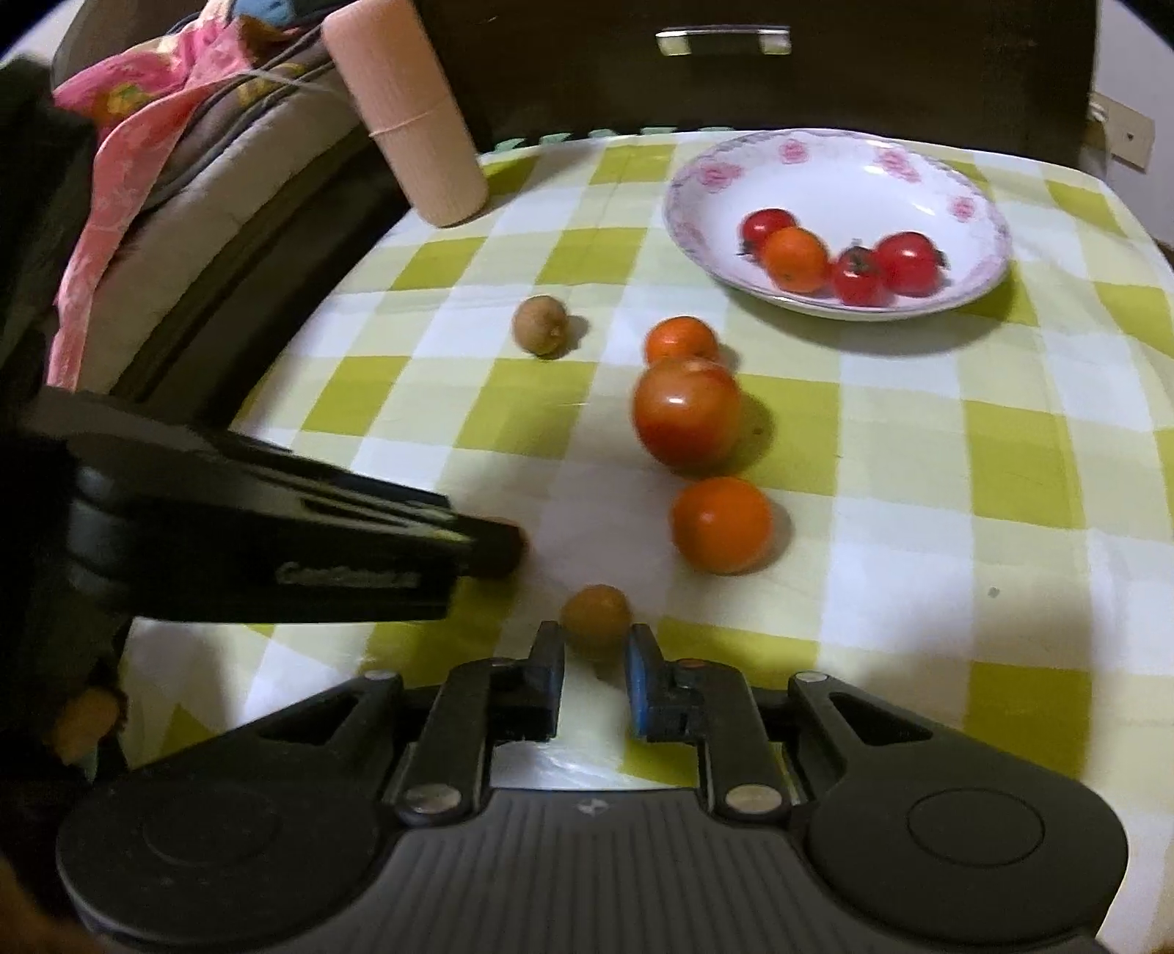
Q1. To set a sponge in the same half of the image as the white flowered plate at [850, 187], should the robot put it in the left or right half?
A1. Right.

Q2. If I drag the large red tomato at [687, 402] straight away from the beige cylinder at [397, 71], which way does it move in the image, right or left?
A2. Right.

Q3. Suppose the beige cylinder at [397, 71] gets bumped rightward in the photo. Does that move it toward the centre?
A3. Yes.

